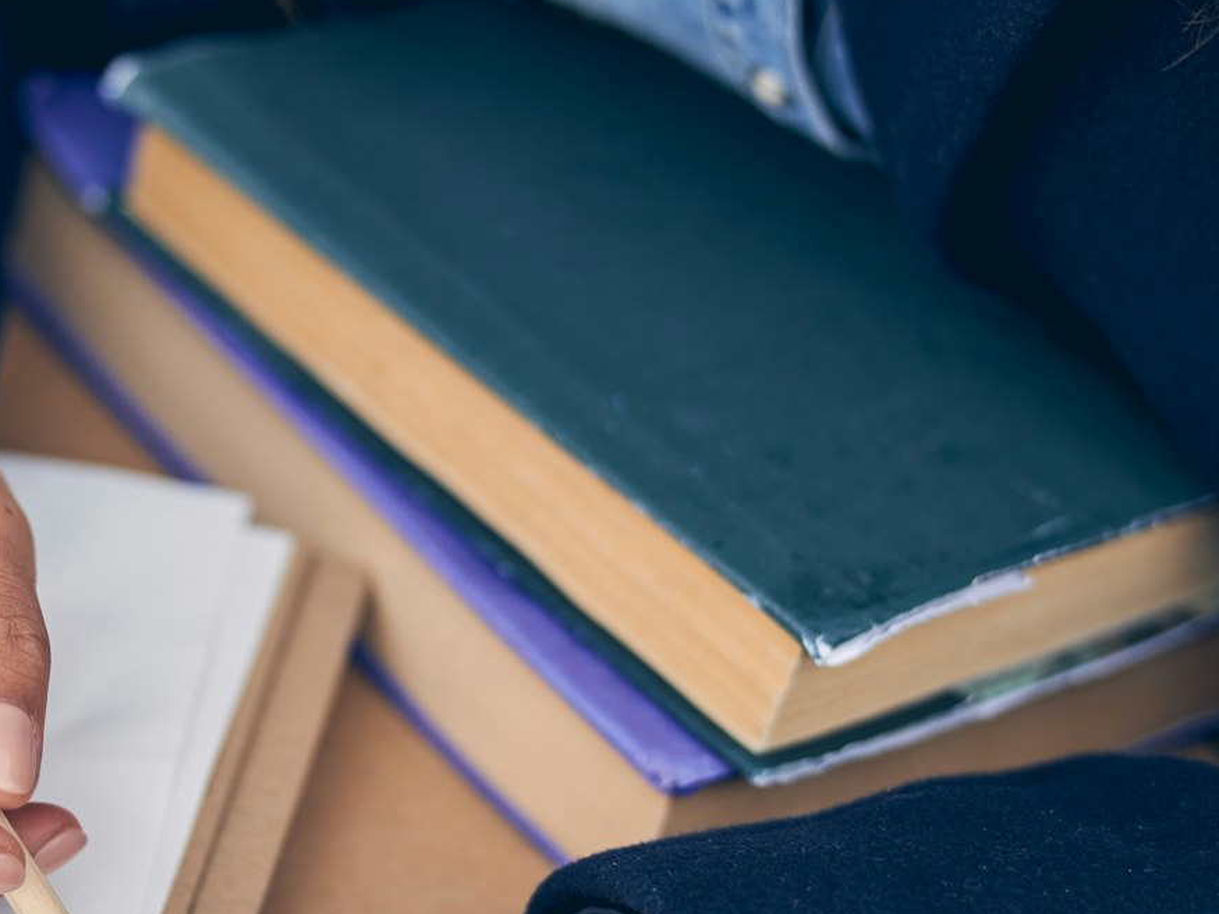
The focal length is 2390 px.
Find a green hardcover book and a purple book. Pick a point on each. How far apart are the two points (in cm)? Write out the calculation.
Green hardcover book: pixel (670, 361), depth ≈ 42.0 cm
Purple book: pixel (470, 573), depth ≈ 43.0 cm
Gap across the image ≈ 5.0 cm
Depth gap = 43.0 - 42.0 = 1.0 cm
Total distance = sqrt(gap across the image^2 + depth gap^2) = sqrt(5.0^2 + 1.0^2) = 5.1 cm
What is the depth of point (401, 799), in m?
0.439
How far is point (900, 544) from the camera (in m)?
0.390
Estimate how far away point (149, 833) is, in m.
0.383
